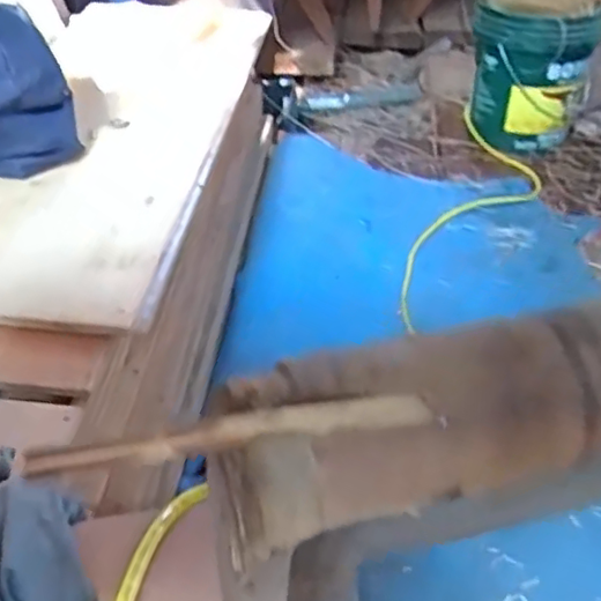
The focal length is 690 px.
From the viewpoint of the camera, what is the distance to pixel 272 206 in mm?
1710

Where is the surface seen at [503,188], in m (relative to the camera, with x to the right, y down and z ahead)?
(0.450, -0.247, 1.575)

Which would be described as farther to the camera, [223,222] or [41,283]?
[223,222]

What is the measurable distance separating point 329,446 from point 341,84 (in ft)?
7.78

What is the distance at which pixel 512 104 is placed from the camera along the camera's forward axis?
5.877ft

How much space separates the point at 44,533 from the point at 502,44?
166.2 centimetres

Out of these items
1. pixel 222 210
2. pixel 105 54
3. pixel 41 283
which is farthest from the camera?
pixel 105 54

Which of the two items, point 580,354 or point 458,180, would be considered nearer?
point 580,354

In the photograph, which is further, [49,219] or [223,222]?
[223,222]

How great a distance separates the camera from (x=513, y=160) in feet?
5.89

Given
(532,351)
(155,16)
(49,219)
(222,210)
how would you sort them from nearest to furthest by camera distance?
(532,351) < (49,219) < (222,210) < (155,16)

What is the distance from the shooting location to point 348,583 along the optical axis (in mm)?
335

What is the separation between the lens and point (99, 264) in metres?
0.76

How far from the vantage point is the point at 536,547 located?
0.84 metres

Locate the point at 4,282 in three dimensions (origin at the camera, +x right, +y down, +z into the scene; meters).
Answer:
(-0.331, -0.020, 0.755)

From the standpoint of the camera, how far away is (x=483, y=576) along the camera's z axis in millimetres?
796

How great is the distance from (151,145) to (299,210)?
27.01 inches

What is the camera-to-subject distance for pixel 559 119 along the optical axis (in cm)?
176.7

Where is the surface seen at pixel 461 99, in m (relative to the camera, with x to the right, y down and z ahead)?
(0.477, -0.594, 2.105)

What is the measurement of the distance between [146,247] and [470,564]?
530 millimetres

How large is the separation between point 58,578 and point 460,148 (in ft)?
5.59

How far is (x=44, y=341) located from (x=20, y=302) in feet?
0.23

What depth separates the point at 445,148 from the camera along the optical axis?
6.087 ft
